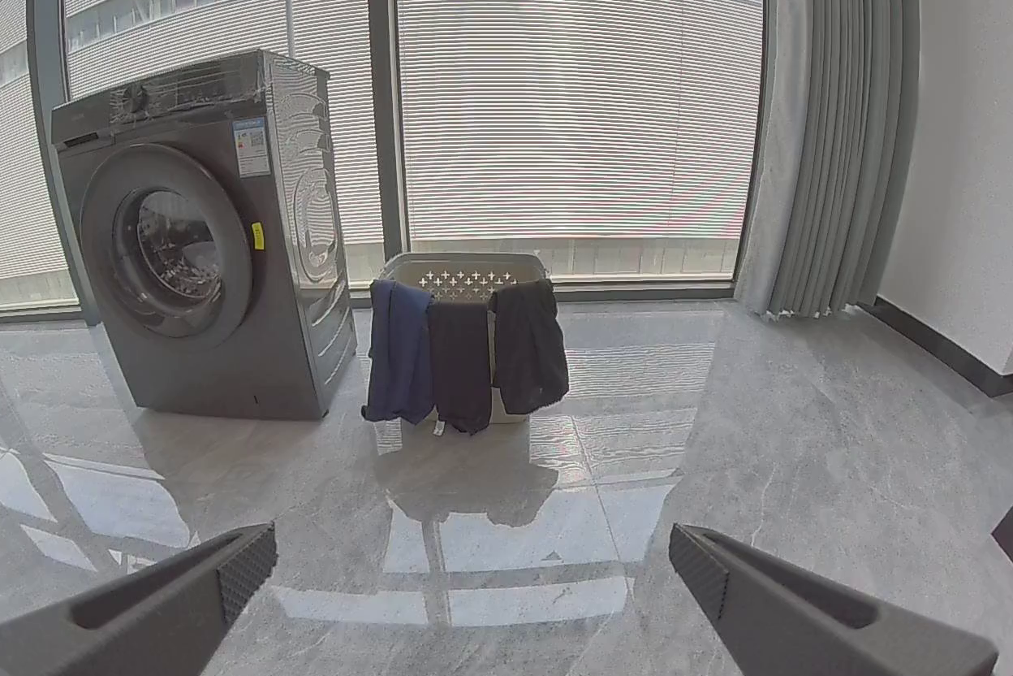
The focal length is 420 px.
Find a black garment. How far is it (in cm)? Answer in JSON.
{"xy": [528, 341], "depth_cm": 81.6}
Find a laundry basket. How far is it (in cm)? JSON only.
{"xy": [458, 276], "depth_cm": 107.9}
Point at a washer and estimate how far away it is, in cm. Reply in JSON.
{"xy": [198, 176], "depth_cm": 70.0}
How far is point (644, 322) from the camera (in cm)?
145.2
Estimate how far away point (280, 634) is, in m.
0.52
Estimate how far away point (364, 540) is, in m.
0.70
